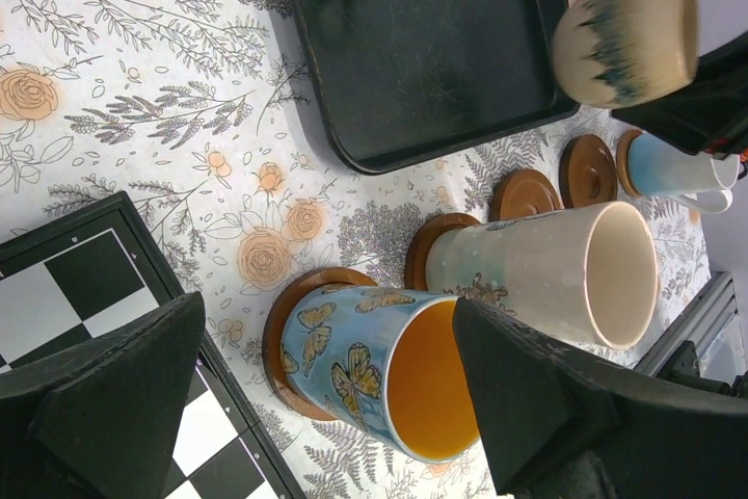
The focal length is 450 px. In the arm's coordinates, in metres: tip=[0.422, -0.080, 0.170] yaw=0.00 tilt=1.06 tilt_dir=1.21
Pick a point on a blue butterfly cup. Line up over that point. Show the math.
Blue butterfly cup: pixel (372, 364)
Going straight down, the gripper lands at: (200, 299)
Offset right in the image ≈ 0.050 m
Offset up in the image ≈ -0.028 m
Image right, in the arm's axes = (cos(yaw), sin(yaw)) = (cos(0.00), sin(0.00)) = (1.000, 0.000)
Image up, in the arm's axes = (-sin(yaw), cos(yaw)) = (0.000, 1.000)
Move = offset right × image right + offset up × image up = 0.050 × (1.000, 0.000) + (-0.028) × (0.000, 1.000) = (0.050, -0.028) m
Target = tip + move = (0.422, -0.080) + (0.050, -0.028) = (0.472, -0.108) m
Length of the move = √(0.050² + (-0.028)²) = 0.057 m
Lined up before the move (within 0.02 m)? 0.057 ≥ 0.02, so no
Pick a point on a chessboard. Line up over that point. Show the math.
Chessboard: pixel (54, 288)
Going straight down, the gripper lands at: (200, 299)
Offset right in the image ≈ -0.079 m
Offset up in the image ≈ 0.007 m
Image right, in the arm's axes = (cos(yaw), sin(yaw)) = (cos(0.00), sin(0.00)) = (1.000, 0.000)
Image up, in the arm's axes = (-sin(yaw), cos(yaw)) = (0.000, 1.000)
Move = offset right × image right + offset up × image up = -0.079 × (1.000, 0.000) + 0.007 × (0.000, 1.000) = (-0.079, 0.007) m
Target = tip + move = (0.422, -0.080) + (-0.079, 0.007) = (0.343, -0.073) m
Length of the move = √((-0.079)² + 0.007²) = 0.079 m
Lined up before the move (within 0.02 m)? 0.079 ≥ 0.02, so no
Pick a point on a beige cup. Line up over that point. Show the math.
Beige cup: pixel (626, 41)
Going straight down, the gripper lands at: (200, 299)
Offset right in the image ≈ 0.263 m
Offset up in the image ≈ 0.187 m
Image right, in the arm's axes = (cos(yaw), sin(yaw)) = (cos(0.00), sin(0.00)) = (1.000, 0.000)
Image up, in the arm's axes = (-sin(yaw), cos(yaw)) = (0.000, 1.000)
Move = offset right × image right + offset up × image up = 0.263 × (1.000, 0.000) + 0.187 × (0.000, 1.000) = (0.263, 0.187) m
Target = tip + move = (0.422, -0.080) + (0.263, 0.187) = (0.685, 0.107) m
Length of the move = √(0.263² + 0.187²) = 0.323 m
Lined up before the move (within 0.02 m)? 0.323 ≥ 0.02, so no
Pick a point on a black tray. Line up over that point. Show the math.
Black tray: pixel (430, 70)
Going straight down, the gripper lands at: (200, 299)
Offset right in the image ≈ 0.193 m
Offset up in the image ≈ 0.199 m
Image right, in the arm's axes = (cos(yaw), sin(yaw)) = (cos(0.00), sin(0.00)) = (1.000, 0.000)
Image up, in the arm's axes = (-sin(yaw), cos(yaw)) = (0.000, 1.000)
Move = offset right × image right + offset up × image up = 0.193 × (1.000, 0.000) + 0.199 × (0.000, 1.000) = (0.193, 0.199) m
Target = tip + move = (0.422, -0.080) + (0.193, 0.199) = (0.615, 0.119) m
Length of the move = √(0.193² + 0.199²) = 0.277 m
Lined up before the move (within 0.02 m)? 0.277 ≥ 0.02, so no
